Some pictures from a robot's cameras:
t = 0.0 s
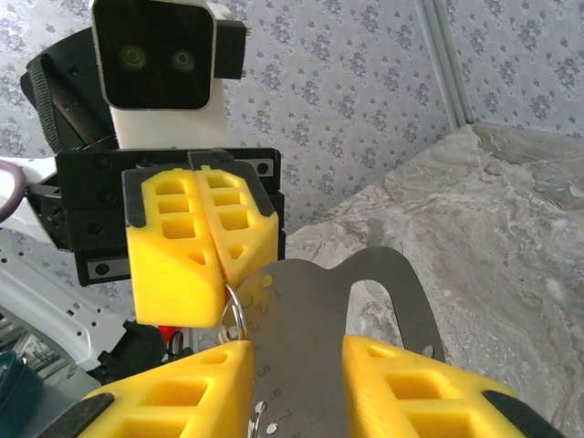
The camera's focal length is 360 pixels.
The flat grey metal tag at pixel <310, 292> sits 11.6 cm from the camera.
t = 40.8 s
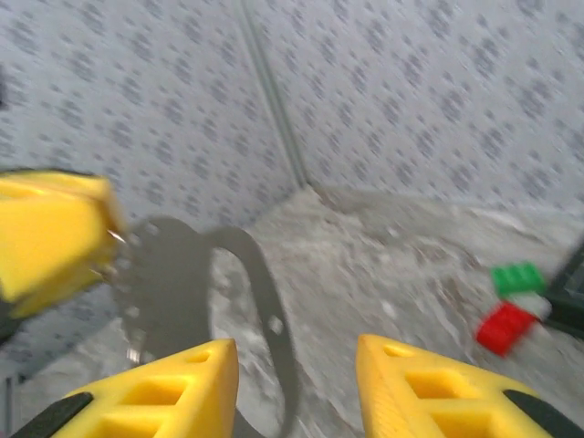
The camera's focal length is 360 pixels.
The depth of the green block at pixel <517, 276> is 41.4 cm.
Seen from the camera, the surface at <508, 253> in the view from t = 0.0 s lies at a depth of 45.9 cm.
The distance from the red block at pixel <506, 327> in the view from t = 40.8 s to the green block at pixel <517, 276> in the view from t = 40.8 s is 8.0 cm.
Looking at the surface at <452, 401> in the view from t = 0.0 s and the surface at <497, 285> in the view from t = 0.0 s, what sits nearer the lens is the surface at <452, 401> in the view from t = 0.0 s.
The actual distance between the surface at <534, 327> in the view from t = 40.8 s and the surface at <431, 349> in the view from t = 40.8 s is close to 10.9 cm.
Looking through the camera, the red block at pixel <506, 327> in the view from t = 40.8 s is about 36.3 cm away.
